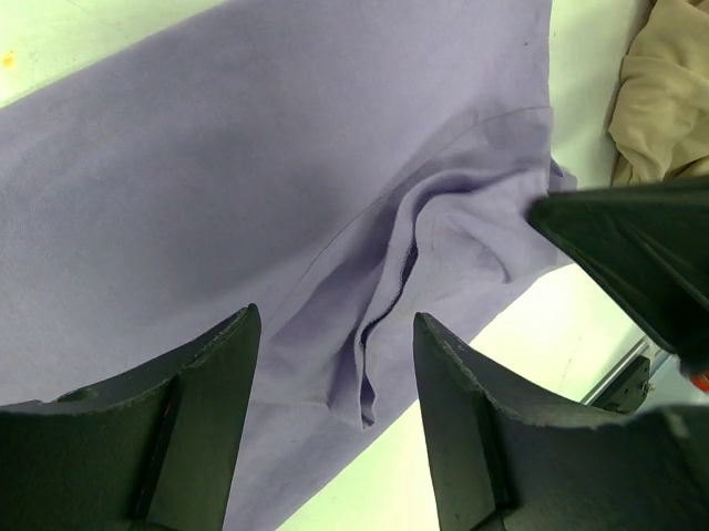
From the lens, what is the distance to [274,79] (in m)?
0.175

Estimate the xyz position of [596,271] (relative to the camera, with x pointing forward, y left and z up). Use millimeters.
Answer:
(181, -103, -1)

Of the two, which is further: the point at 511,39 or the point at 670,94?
the point at 670,94

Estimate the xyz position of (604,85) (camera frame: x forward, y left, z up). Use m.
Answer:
(0.307, -0.180, 0.131)

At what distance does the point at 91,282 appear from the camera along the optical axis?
0.154 meters

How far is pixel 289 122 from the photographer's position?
0.596 ft

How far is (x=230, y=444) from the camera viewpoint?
0.118 m

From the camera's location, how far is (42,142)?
137 millimetres

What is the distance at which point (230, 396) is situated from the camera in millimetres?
117

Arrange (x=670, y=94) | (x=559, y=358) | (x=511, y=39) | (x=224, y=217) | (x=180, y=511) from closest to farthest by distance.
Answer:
(x=180, y=511) < (x=224, y=217) < (x=511, y=39) < (x=670, y=94) < (x=559, y=358)

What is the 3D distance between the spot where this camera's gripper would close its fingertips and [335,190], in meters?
0.076

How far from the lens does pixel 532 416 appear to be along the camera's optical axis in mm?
62

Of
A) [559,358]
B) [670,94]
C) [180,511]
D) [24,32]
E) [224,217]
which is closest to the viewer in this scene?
[180,511]

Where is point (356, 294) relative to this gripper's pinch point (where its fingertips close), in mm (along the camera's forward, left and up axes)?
(63, -8, 5)

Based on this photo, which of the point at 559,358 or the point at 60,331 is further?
the point at 559,358

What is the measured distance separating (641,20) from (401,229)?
0.872 feet

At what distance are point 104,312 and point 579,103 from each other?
31.3 cm

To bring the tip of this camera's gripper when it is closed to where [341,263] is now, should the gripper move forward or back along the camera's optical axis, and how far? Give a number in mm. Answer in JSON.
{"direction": "forward", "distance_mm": 60}

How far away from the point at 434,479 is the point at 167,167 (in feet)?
0.447

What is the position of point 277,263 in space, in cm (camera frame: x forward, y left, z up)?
(19.3, 3.3, 0.2)

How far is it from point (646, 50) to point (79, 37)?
1.117 feet

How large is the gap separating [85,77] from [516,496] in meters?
0.166

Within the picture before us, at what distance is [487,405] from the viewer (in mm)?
73

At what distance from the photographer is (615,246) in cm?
17.4

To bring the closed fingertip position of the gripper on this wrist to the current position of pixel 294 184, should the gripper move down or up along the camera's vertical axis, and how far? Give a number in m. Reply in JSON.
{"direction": "up", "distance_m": 0.054}

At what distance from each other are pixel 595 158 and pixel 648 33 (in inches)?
3.41

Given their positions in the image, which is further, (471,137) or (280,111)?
(471,137)
